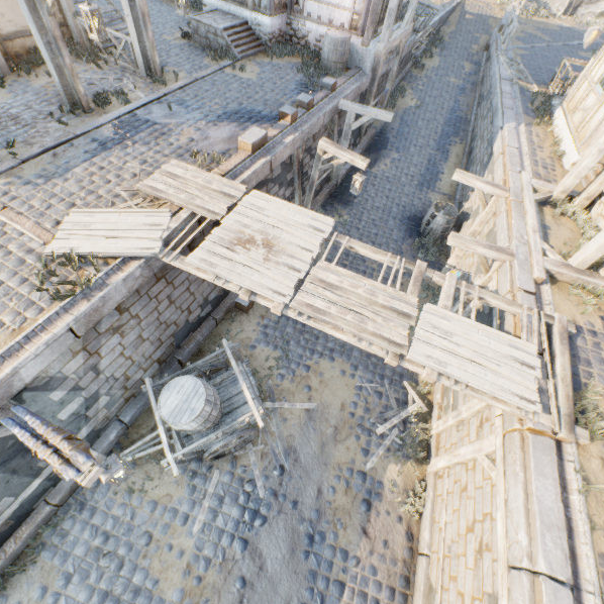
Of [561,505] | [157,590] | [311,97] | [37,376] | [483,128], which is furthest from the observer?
[483,128]

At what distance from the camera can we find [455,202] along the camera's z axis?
43.6 ft

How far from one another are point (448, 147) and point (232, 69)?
10037mm

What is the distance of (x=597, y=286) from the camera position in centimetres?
677

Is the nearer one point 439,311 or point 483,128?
point 439,311

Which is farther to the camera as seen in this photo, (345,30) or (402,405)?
(345,30)

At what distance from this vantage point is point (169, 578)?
6012 mm

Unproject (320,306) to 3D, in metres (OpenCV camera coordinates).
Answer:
(0.32, 0.08, 5.58)

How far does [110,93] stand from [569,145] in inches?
549

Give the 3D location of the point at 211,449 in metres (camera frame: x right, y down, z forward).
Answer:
(-1.79, 2.92, 6.38)

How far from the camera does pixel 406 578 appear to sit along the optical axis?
6.40m

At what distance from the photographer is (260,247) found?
20.3ft

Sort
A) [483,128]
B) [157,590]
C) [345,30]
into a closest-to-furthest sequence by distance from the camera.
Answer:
1. [157,590]
2. [345,30]
3. [483,128]

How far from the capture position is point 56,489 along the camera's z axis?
6.27 meters

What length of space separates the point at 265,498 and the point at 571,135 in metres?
13.6

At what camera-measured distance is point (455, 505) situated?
6.13 meters

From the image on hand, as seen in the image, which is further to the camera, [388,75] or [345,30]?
[388,75]

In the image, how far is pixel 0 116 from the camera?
8168 millimetres

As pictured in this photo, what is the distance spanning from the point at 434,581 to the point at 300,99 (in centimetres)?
1203

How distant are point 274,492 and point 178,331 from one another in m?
4.26

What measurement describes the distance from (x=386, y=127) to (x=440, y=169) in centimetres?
339

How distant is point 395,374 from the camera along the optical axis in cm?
889

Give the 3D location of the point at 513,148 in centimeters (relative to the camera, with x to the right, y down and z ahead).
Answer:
(643, -466, 985)
